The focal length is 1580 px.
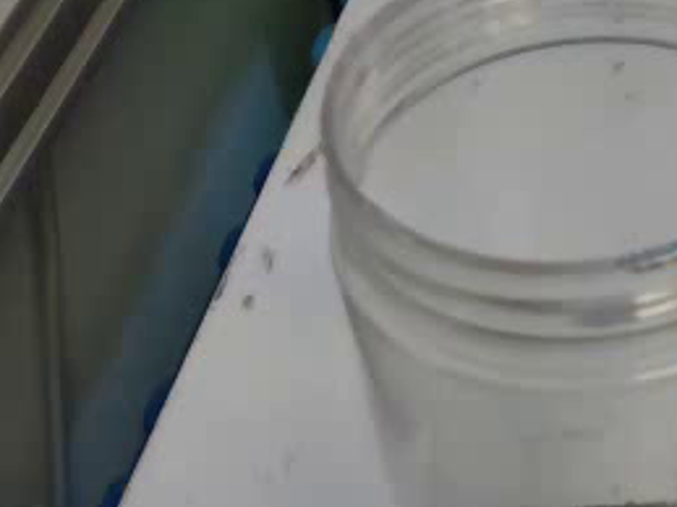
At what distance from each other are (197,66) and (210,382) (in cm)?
50.4

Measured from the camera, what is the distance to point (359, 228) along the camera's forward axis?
181mm

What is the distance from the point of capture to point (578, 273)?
168mm

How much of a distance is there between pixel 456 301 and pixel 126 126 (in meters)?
0.648

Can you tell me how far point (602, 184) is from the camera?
226mm

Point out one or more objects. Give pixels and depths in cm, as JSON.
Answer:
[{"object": "jar", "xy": [597, 356], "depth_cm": 17.5}]

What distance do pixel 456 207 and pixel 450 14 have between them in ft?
0.091

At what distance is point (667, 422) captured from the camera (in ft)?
0.601

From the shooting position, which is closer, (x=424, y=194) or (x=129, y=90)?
(x=424, y=194)

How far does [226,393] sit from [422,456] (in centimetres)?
20.4

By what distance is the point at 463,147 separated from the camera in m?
0.216

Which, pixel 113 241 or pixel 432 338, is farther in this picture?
pixel 113 241

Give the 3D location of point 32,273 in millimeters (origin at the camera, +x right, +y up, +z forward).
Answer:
(-140, -9, 729)

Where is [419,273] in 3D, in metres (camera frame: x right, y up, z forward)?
(0.009, -0.002, 0.176)

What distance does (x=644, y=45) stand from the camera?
0.212 metres

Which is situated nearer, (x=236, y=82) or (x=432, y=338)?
(x=432, y=338)

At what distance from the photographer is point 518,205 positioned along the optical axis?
0.225 m

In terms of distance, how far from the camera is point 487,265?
0.556 feet
